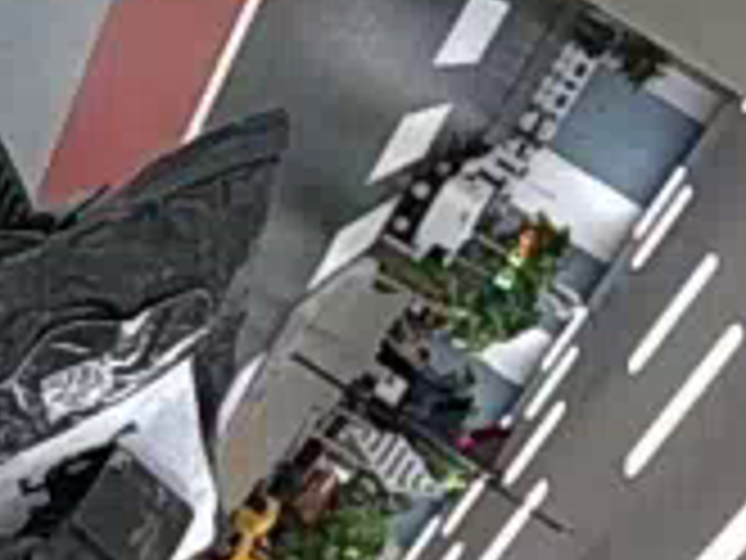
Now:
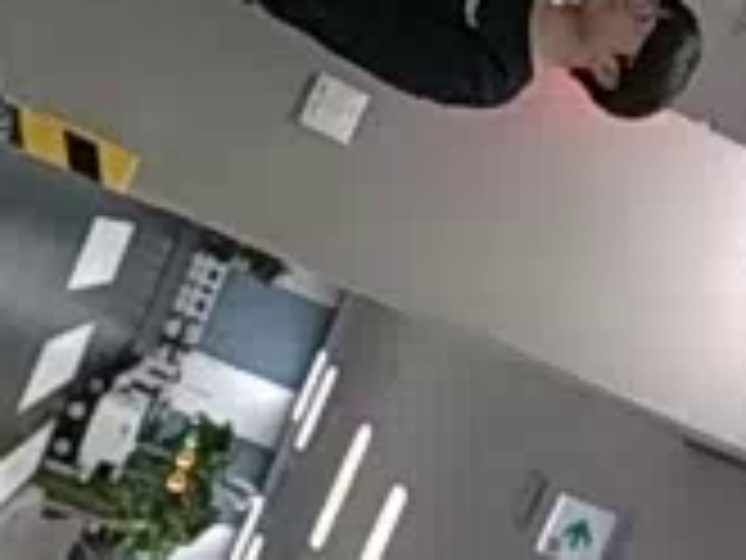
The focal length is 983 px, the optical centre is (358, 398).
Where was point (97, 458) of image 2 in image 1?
[432, 241]
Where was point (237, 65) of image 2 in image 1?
out of view
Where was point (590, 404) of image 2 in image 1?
out of view
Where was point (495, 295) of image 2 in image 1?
out of view
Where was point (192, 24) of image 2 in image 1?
out of view
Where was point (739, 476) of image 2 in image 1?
out of view
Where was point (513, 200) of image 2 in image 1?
out of view
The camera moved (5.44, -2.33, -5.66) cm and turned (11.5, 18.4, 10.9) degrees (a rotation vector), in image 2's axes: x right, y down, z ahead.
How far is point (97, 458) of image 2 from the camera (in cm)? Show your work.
Match in image 1: (432, 241)
Lens distortion: small
Corrected for the turn = (432, 241) rotated by (-11.5, -18.4, -10.9) degrees = (100, 458)
Parallax in x = 100 - 97 = 3 px, too small to triangulate
Estimated depth ≈ 890.7 cm
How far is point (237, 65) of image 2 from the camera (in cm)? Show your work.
Match in image 1: out of view, so can't triangulate
Estimated depth ≈ 219.1 cm
